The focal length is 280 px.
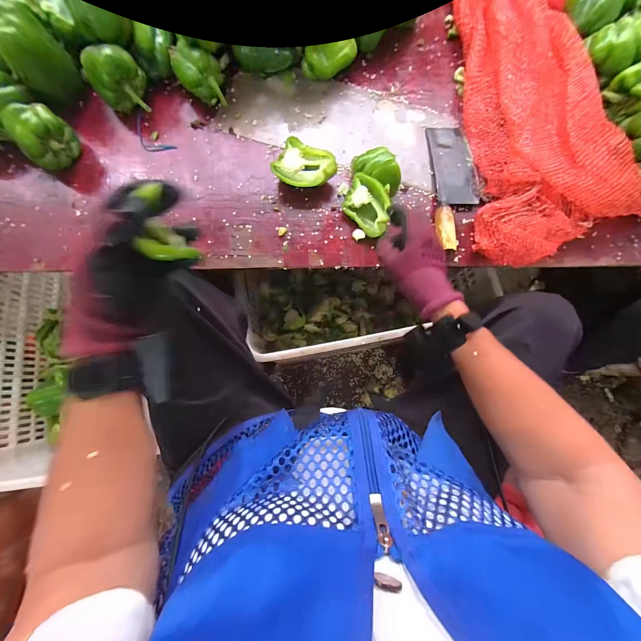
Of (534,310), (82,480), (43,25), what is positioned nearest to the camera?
(82,480)

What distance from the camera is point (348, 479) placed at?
0.206 m

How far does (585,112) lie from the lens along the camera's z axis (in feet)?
1.563

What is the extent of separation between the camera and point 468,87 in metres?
0.528

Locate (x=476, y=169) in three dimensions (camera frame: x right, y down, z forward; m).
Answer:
(0.296, -0.287, 0.522)

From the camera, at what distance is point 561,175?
470mm

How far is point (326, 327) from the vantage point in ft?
2.190

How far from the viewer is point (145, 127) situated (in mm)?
528

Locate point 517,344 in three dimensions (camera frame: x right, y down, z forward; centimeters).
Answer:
(25.3, 3.1, 35.2)

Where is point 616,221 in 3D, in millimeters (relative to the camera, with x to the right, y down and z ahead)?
(546, -183, 507)

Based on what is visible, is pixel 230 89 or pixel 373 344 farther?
pixel 373 344

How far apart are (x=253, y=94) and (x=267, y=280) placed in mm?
384

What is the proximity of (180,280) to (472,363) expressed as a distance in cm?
38.3

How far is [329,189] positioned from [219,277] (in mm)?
309

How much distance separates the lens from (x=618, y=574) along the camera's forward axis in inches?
6.48

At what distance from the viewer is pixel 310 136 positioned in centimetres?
52.7

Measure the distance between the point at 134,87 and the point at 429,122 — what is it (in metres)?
0.557

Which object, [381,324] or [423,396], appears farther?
[381,324]

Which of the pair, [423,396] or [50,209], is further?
[50,209]

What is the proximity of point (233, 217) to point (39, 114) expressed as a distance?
345 mm

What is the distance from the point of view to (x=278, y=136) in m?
0.525

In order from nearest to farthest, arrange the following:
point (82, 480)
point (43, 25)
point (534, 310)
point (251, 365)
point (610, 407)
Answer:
point (82, 480) < point (534, 310) < point (251, 365) < point (43, 25) < point (610, 407)

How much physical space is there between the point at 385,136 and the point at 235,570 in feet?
2.122
